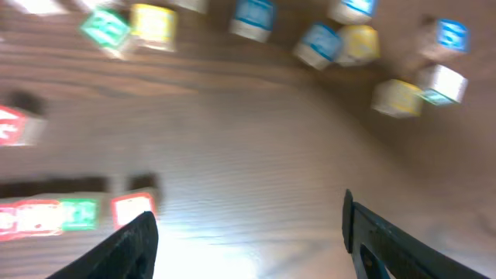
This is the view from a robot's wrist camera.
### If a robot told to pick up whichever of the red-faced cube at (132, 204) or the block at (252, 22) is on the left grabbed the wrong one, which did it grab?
the block

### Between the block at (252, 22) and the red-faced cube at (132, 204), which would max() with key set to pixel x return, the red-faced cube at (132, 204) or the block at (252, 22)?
the block

